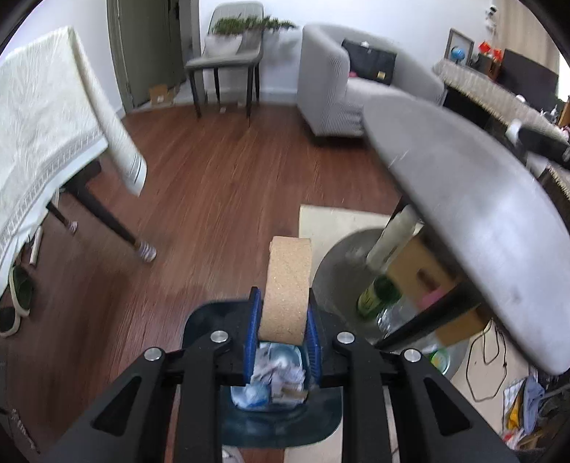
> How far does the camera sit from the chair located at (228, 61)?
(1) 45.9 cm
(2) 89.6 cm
(2) 89.6 cm
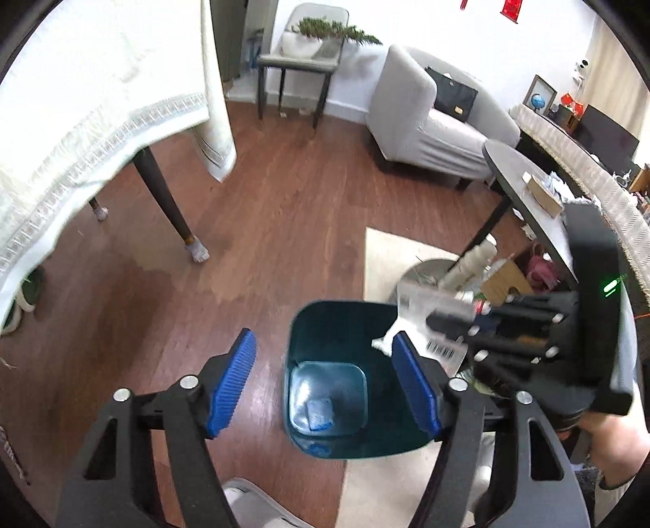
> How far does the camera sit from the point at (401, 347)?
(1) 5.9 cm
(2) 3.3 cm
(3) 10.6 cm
(3) 10.6 cm
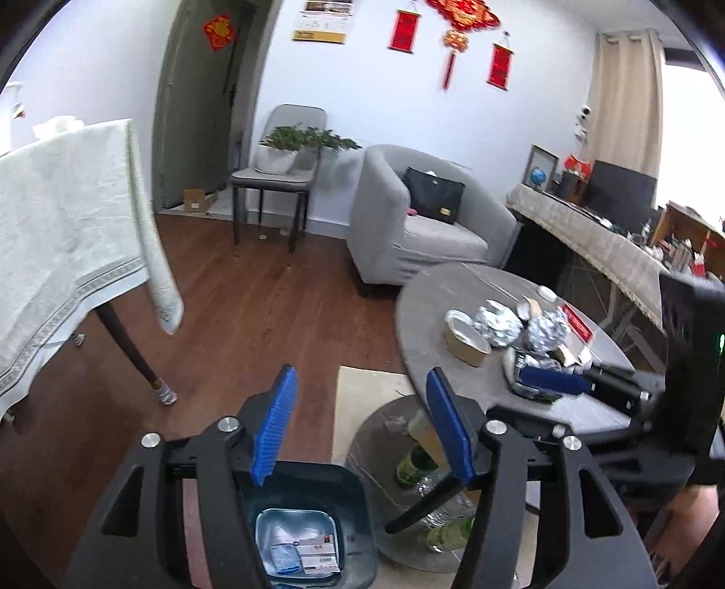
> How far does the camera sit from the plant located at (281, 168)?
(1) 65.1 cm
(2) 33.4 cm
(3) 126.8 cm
(3) 126.8 cm
